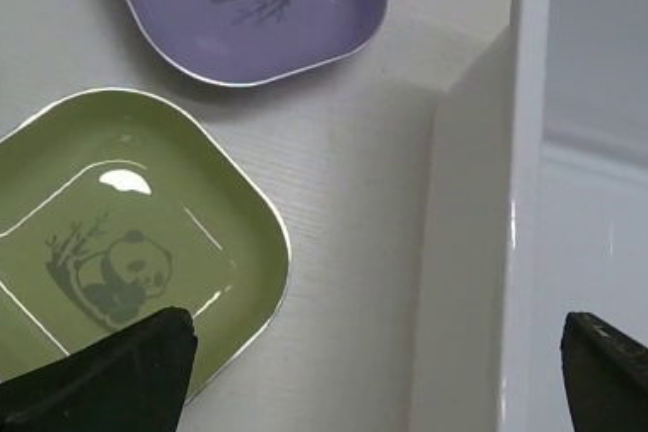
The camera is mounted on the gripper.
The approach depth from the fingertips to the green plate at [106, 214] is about 14 centimetres.
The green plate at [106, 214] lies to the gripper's left.
